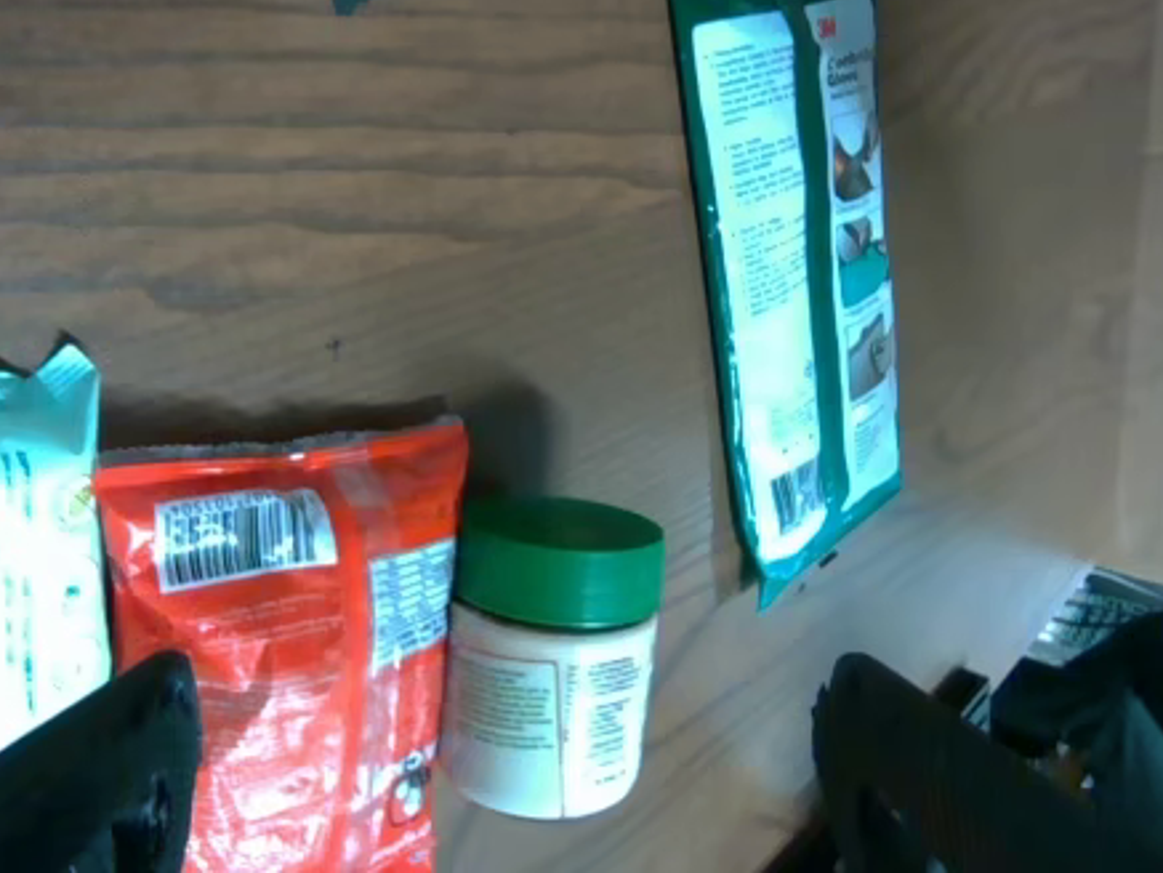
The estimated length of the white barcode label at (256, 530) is 4.2 cm.
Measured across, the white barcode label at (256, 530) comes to 2.1 cm.
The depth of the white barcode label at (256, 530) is 21.1 cm.
